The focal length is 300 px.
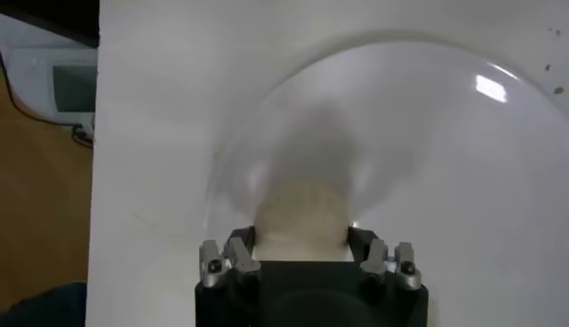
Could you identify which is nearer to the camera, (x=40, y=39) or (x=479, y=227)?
(x=479, y=227)

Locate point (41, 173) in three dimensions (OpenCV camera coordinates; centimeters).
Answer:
(-89.7, 2.5, 106.3)

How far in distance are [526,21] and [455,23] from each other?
0.200 ft

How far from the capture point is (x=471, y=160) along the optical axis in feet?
0.82

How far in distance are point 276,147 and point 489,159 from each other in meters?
0.18

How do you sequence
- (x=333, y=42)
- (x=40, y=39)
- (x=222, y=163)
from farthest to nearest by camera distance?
(x=40, y=39) → (x=333, y=42) → (x=222, y=163)

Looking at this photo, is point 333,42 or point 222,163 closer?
point 222,163

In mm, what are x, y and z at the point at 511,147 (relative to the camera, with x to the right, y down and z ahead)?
(186, -17, 242)

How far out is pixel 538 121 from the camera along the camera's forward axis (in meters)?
0.23

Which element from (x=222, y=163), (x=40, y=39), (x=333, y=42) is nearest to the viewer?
(x=222, y=163)

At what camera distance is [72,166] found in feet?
3.48

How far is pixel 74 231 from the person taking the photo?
1.06m

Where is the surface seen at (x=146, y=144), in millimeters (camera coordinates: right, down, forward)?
(-129, -21, 267)

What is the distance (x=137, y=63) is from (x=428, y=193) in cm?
28.5

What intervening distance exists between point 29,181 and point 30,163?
68 mm

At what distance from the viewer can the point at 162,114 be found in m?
0.27

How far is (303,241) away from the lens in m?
0.22

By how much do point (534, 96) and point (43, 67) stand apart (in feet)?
3.48

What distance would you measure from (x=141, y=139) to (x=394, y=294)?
0.785ft

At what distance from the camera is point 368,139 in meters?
0.25

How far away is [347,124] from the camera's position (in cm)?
24.8

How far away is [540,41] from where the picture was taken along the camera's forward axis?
256 mm

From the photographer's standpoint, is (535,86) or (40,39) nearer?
(535,86)
